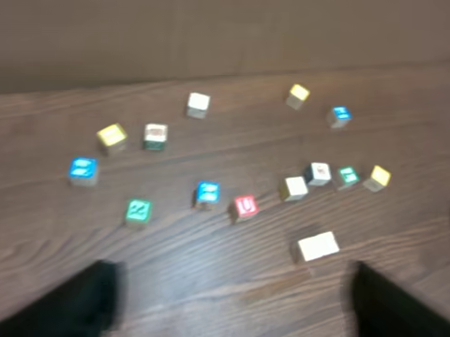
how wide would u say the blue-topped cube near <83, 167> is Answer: 0.038 m
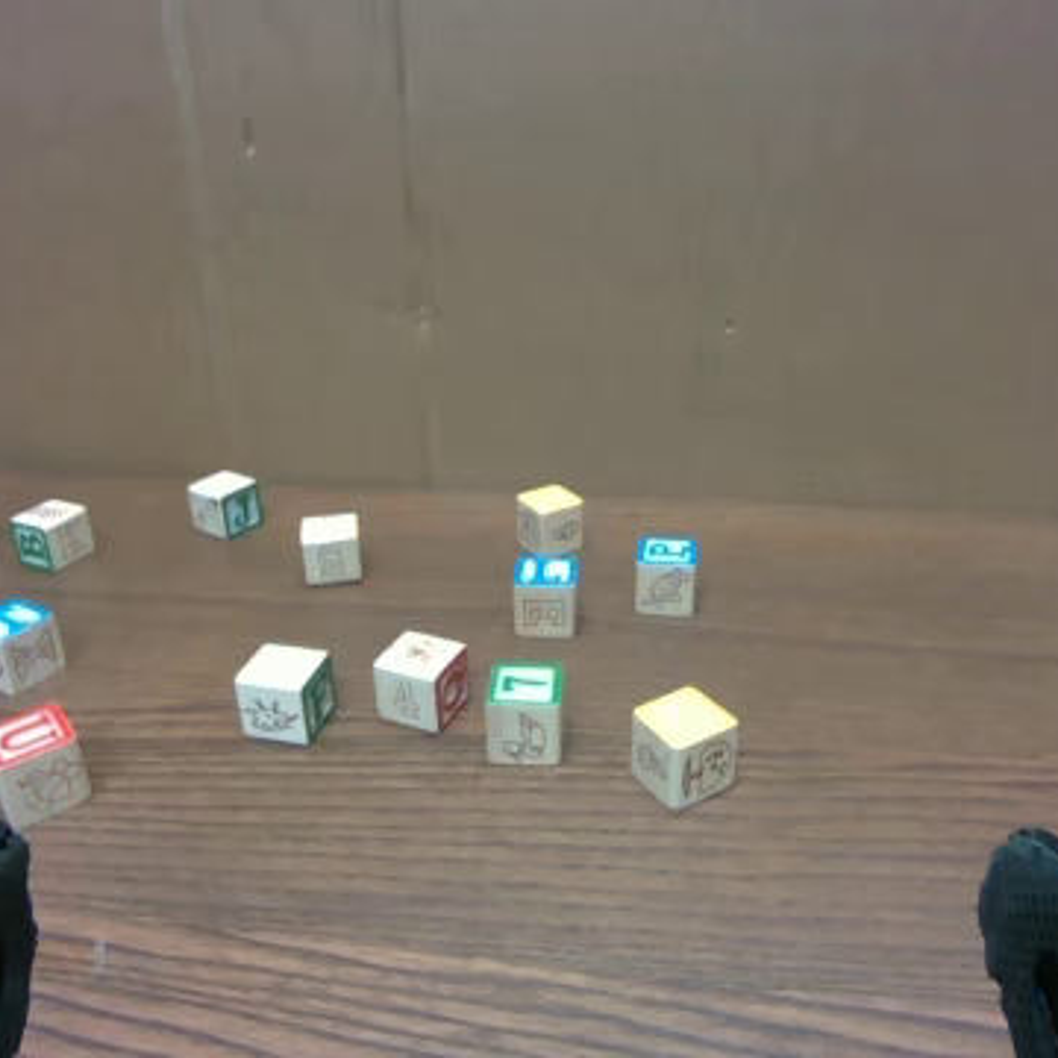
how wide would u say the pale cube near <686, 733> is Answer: 0.039 m
